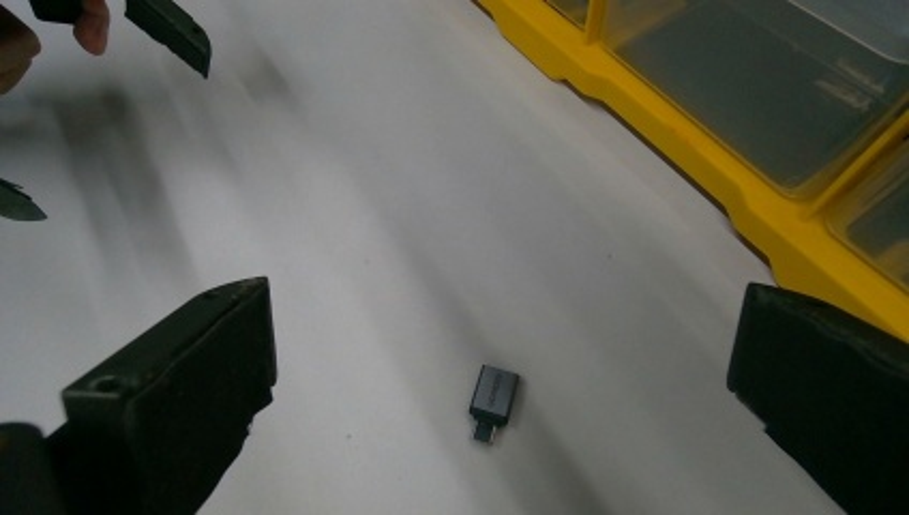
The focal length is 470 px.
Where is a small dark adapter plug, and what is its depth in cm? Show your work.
Position in the image: (494, 395)
Opposite edges: (481, 441), (501, 370)
Span in pixels = sqrt((501 - 481)**2 + (441 - 370)**2) = 74 px
True span ~ 2.6 cm
Depth = focal length * true span / span in pixels = 470 * 2.6 / 74 = 16.5 cm
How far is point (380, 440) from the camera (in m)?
0.174
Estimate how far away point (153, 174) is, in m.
0.249
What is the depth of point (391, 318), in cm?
19.6
